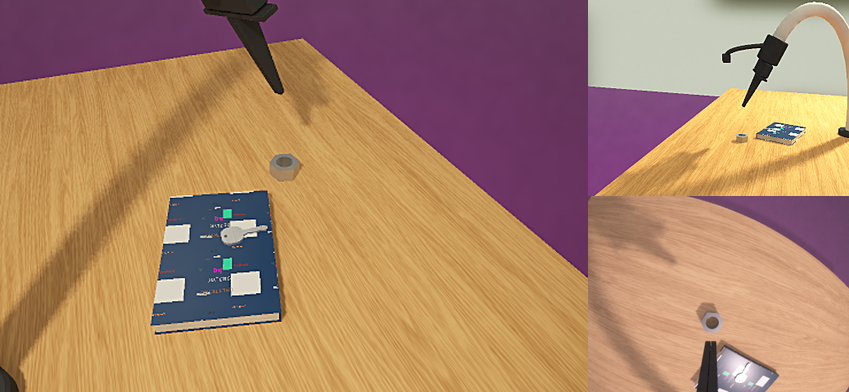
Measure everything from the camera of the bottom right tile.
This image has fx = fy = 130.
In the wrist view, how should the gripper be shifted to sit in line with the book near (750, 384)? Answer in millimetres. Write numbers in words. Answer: Right ninety-one millimetres and down two hundred eight millimetres
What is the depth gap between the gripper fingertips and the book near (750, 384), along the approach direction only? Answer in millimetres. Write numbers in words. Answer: Forty-five millimetres
